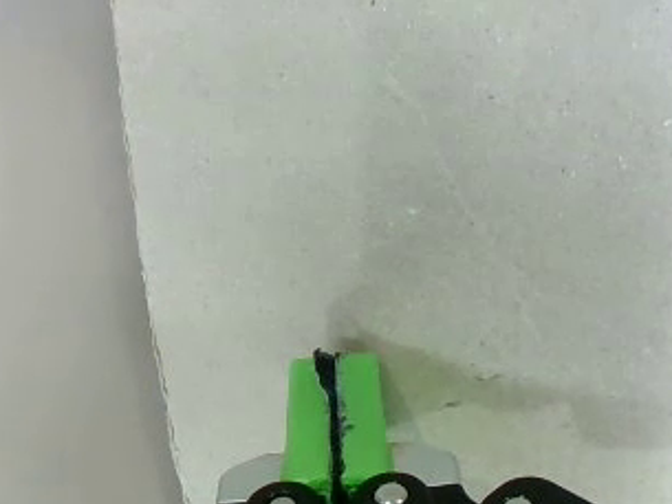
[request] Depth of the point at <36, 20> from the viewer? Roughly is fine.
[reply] 8 inches
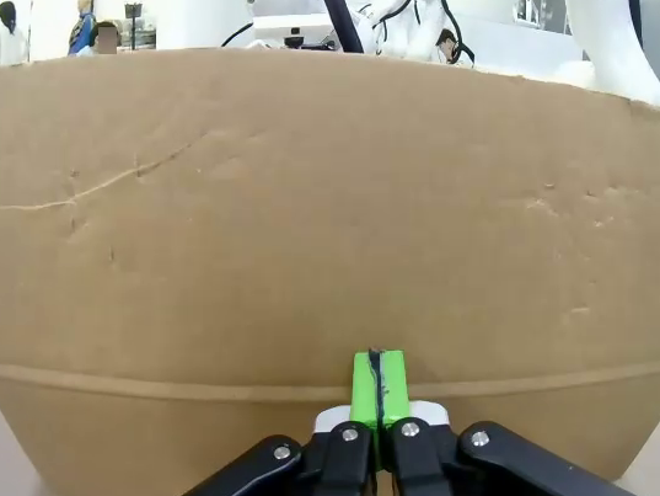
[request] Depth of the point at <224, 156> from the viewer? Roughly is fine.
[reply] 5 inches
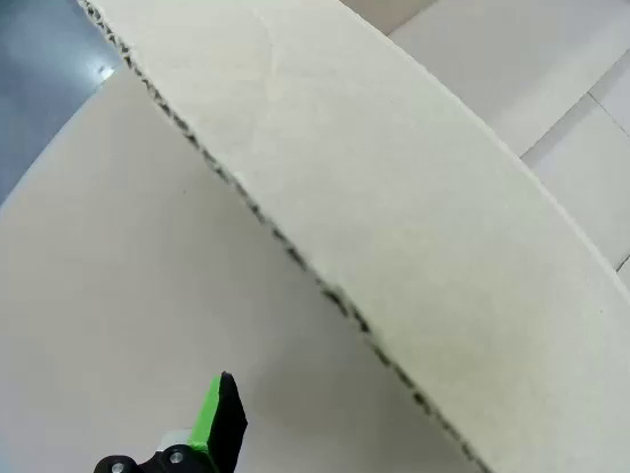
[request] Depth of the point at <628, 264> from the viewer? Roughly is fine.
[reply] 8 inches
